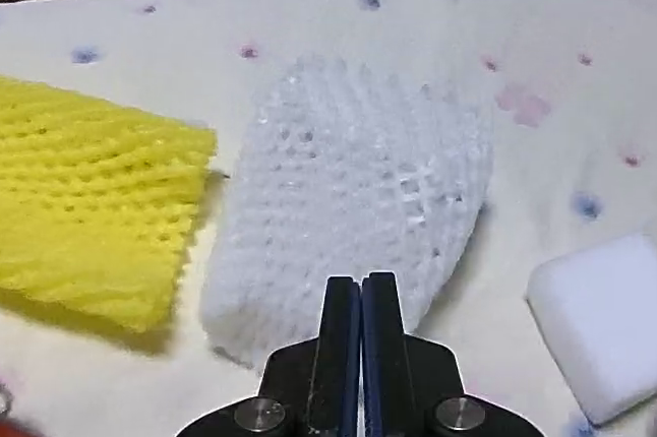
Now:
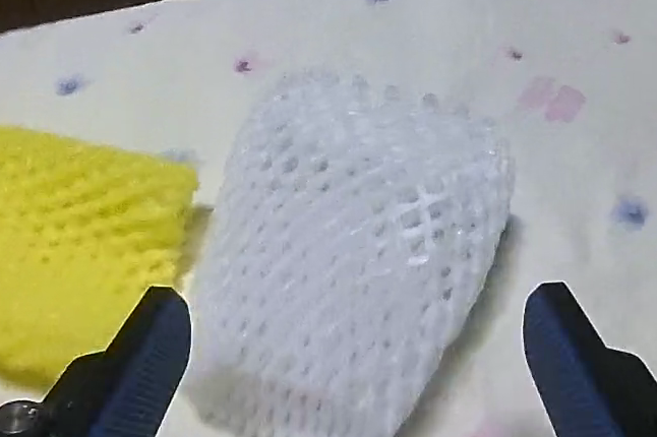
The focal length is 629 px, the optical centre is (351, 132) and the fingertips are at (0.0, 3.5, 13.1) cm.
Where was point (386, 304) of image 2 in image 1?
[387, 256]
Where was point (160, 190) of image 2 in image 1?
[184, 151]
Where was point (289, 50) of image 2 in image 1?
[291, 41]
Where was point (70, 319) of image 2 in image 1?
[97, 260]
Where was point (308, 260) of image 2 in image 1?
[321, 216]
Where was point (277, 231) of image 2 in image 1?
[294, 190]
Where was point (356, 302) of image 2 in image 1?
[361, 253]
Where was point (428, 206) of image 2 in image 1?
[425, 176]
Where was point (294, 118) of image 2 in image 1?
[307, 97]
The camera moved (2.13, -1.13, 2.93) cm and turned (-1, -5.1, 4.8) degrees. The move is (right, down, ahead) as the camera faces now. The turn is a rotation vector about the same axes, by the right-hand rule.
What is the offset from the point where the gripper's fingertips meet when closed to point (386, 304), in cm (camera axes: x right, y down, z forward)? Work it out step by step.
In image 1: (387, 256)
Lens distortion: small
Without the rotation = (387, 256) rotated by (1, 5.1, -4.8) degrees = (453, 240)
Disparity in x = 453 - 386 = 67 px
Pixels from centre = 453 - 351 = 102 px
Depth = (focal length * move right - pixels from centre * move ahead) / disparity = (629 * 2.13 - 102 * 2.93) / 67 = (1339.77 - 298.86) / 67 = 1040.91 / 67 = 15.5 cm
Right of the camera: about 0.9 cm
Down from the camera: about 4.4 cm
From the fingertips = (right, down, depth) - fingertips = (0.9, 4.4, 15.5) - (0.0, 3.5, 13.1) = (0.9, 0.9, 2.4) cm
If I closed now, would that point be between the fingertips? no
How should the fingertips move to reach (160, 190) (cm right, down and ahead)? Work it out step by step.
In image 1: (184, 151)
Lens distortion: small
Without the rotation = (184, 151) rotated by (1, 5.1, -4.8) degrees = (244, 151)
Disparity in x = 244 - 160 = 84 px
Pixels from centre = 244 - 351 = -107 px
Depth = (focal length * move right - pixels from centre * move ahead) / disparity = (629 * 2.13 - (-107) * 2.93) / 84 = (1339.77 - (-313.51)) / 84 = 1653.28 / 84 = 19.7 cm
Right of the camera: about -6.2 cm
Down from the camera: about 1.9 cm
From the fingertips = (right, down, depth) - fingertips = (-6.2, 1.9, 19.7) - (0.0, 3.5, 13.1) = (-6.2, -1.6, 6.6) cm
If I closed now, would that point be between the fingertips? no
